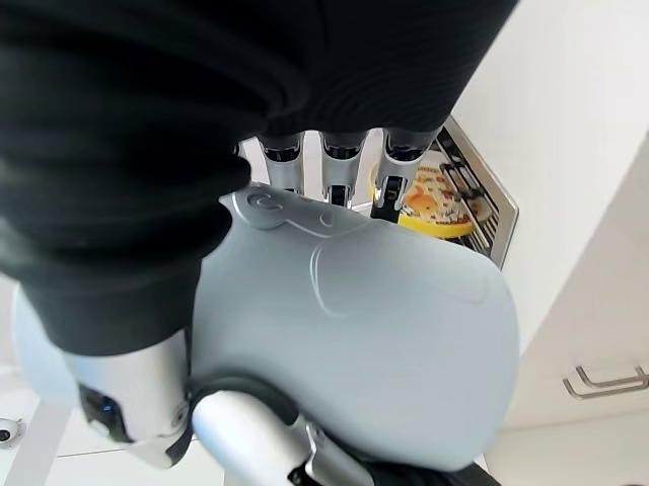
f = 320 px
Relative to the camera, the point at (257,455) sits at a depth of 9.4 centimeters.
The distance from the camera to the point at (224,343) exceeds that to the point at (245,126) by 3.1 centimeters.
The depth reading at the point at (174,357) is 7.5 centimeters.
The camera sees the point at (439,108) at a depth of 8.4 centimeters.
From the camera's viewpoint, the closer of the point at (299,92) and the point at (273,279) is the point at (299,92).
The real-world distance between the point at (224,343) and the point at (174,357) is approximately 1.8 centimeters.
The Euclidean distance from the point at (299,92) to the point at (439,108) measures 4.0 centimeters.
